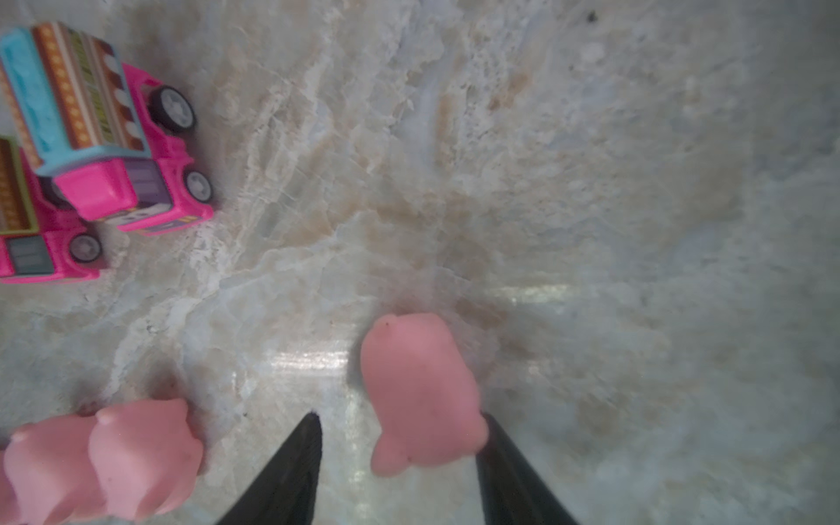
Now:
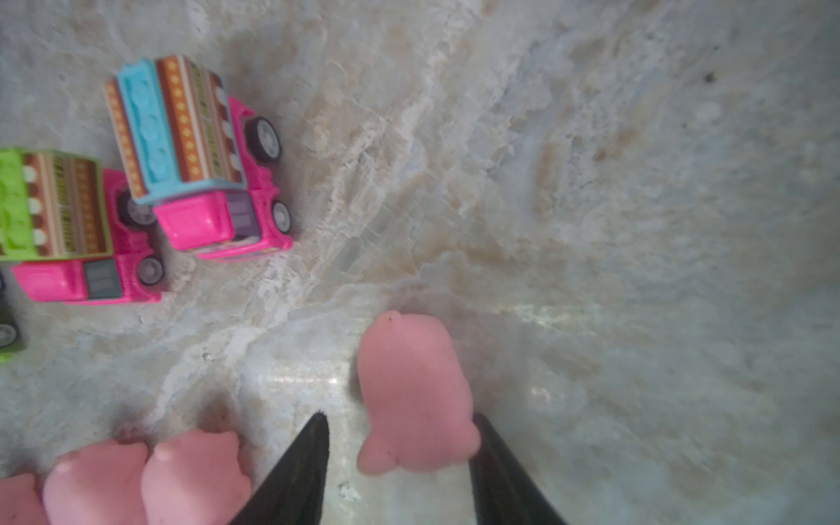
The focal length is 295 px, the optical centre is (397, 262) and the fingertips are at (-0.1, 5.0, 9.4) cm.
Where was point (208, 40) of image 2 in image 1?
[115, 12]
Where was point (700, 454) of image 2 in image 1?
[604, 391]
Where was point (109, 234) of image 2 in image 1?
[33, 211]
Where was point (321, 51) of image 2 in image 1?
[223, 15]
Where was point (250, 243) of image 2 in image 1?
[162, 211]
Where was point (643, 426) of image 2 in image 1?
[552, 368]
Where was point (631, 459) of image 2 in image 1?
[543, 400]
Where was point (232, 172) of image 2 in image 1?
[130, 140]
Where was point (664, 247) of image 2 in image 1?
[560, 193]
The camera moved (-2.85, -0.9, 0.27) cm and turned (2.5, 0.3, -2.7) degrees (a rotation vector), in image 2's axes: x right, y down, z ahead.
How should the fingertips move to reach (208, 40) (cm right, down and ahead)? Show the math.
Match in image 1: (115, 12)
Lens distortion: small
Corrected for the turn = (115, 12) rotated by (-2.5, -0.3, 2.7) degrees = (134, 20)
Disparity in x = 134 - 208 = -74 px
Pixels from centre = 134 - 397 = -263 px
Depth = (focal length * move right - pixels from centre * move ahead) / disparity = (295 * (-2.85) - (-263) * 0.27) / (-74) = (-840.75 - (-71.01)) / (-74) = -769.74 / (-74) = 10.4 cm
Right of the camera ≈ -6.6 cm
Down from the camera ≈ -7.3 cm
From the fingertips = (right, down, depth) - fingertips = (-6.6, -7.3, 10.4) - (-0.1, 5.0, 9.4) = (-6.5, -12.3, 1.0) cm
Between the fingers? no
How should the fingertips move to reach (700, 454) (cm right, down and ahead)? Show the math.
Match in image 1: (604, 391)
Lens distortion: small
Corrected for the turn = (604, 391) rotated by (-2.5, -0.3, 2.7) degrees = (599, 416)
Disparity in x = 599 - 700 = -101 px
Pixels from centre = 599 - 397 = 202 px
Depth = (focal length * move right - pixels from centre * move ahead) / disparity = (295 * (-2.85) - 202 * 0.27) / (-101) = (-840.75 - 54.54) / (-101) = -895.29 / (-101) = 8.9 cm
Right of the camera ≈ 9.2 cm
Down from the camera ≈ 5.4 cm
From the fingertips = (right, down, depth) - fingertips = (9.2, 5.4, 8.9) - (-0.1, 5.0, 9.4) = (9.3, 0.4, -0.5) cm
Between the fingers? no
